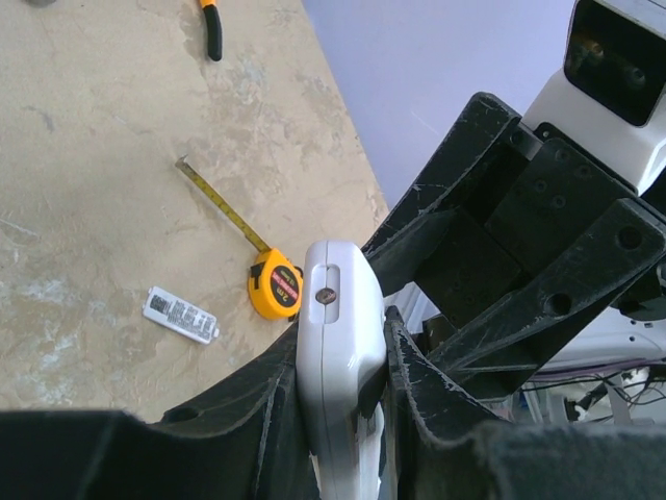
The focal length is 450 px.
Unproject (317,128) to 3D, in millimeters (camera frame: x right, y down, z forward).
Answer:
(-19, -163, 606)

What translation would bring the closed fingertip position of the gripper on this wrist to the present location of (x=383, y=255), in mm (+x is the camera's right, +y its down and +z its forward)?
(14, -23, 32)

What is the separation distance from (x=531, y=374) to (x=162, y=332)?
0.248m

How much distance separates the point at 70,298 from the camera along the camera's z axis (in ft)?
0.917

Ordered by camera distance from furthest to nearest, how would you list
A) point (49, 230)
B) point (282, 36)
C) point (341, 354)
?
point (282, 36), point (49, 230), point (341, 354)

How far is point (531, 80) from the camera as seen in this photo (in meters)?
0.637

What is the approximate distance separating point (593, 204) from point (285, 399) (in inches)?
5.47

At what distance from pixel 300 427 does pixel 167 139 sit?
1.071 ft

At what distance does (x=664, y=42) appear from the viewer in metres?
0.128

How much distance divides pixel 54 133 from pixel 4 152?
1.37 inches

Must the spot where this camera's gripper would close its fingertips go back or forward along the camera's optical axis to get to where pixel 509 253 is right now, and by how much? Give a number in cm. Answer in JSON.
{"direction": "forward", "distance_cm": 3.9}

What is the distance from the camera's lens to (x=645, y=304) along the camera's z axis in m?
0.258

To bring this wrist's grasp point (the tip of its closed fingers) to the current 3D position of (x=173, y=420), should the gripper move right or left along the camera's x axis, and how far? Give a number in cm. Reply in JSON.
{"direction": "left", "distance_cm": 3.1}

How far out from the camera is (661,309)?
0.264m

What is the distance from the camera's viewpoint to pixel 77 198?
0.299m

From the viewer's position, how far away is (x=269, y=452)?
0.242ft

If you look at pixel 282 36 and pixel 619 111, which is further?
pixel 282 36

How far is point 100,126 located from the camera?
32.8cm

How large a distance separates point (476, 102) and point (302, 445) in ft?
0.474

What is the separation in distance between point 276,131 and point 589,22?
0.403 meters

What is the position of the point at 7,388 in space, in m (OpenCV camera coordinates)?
(-0.165, 0.070, 0.242)

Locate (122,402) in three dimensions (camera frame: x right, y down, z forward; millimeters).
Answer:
(-130, 95, 288)

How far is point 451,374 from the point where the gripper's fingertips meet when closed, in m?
0.045

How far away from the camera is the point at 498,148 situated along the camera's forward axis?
18.2 cm

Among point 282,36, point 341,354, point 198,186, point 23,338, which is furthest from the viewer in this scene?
point 282,36

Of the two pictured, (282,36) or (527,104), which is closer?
(282,36)

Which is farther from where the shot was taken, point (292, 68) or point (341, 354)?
point (292, 68)
